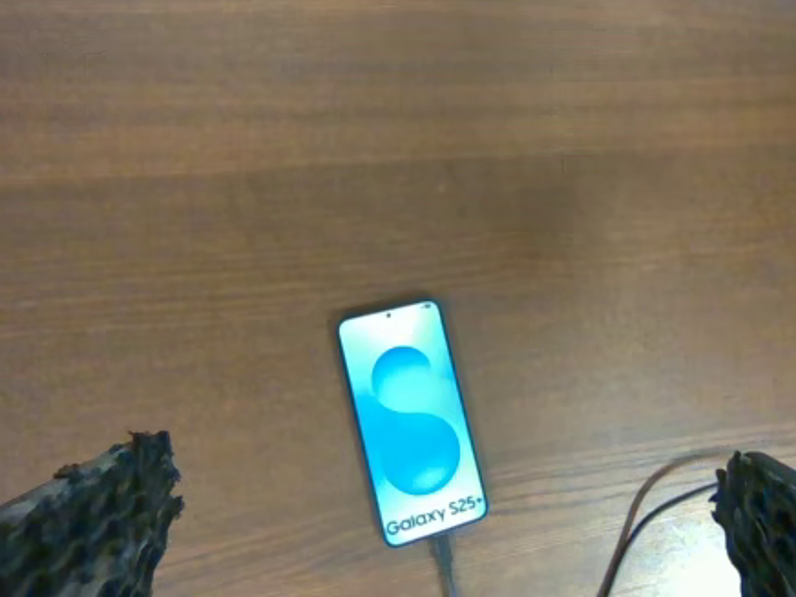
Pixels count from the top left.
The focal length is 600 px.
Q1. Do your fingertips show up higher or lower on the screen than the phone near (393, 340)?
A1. lower

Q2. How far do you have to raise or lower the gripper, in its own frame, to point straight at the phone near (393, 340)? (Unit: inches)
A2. down by 6.1 in

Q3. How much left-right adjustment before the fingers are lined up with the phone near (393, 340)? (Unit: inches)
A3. left by 1.8 in

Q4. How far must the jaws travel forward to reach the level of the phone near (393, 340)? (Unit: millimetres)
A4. 279 mm

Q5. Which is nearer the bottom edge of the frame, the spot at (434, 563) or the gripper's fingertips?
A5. the spot at (434, 563)

